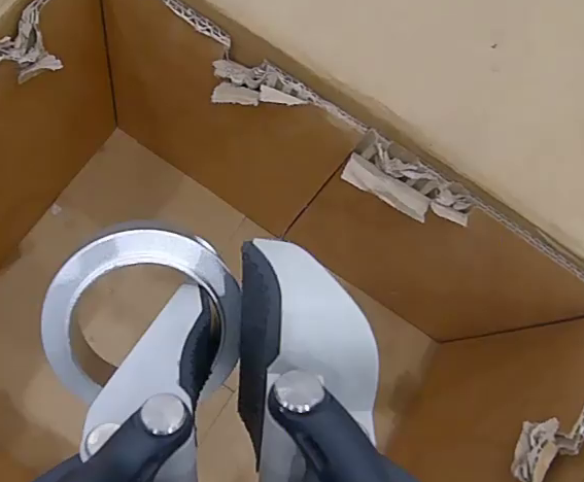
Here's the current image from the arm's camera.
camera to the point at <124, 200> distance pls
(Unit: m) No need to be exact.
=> 0.35m
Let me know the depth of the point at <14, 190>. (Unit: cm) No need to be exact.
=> 28cm
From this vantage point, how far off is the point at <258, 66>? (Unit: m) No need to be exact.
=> 0.23m
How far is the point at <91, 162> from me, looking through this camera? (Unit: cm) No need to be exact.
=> 35cm
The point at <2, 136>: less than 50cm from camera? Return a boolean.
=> true
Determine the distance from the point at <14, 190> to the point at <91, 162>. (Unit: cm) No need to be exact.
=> 8cm
